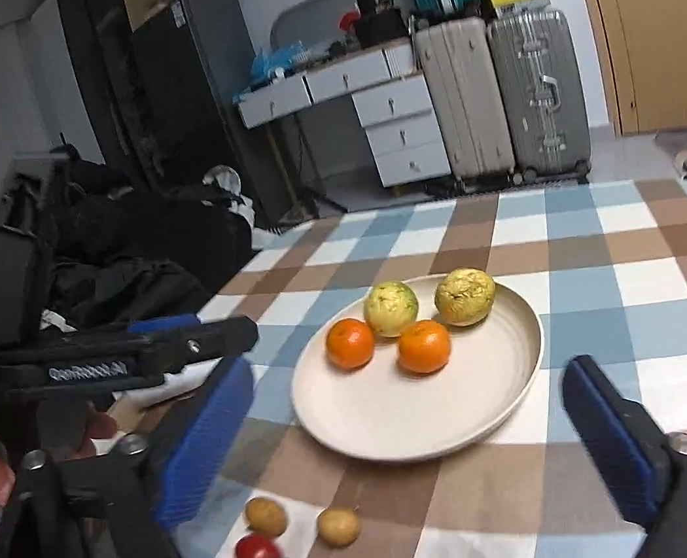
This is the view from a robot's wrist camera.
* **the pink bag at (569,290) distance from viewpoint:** No pink bag in this image
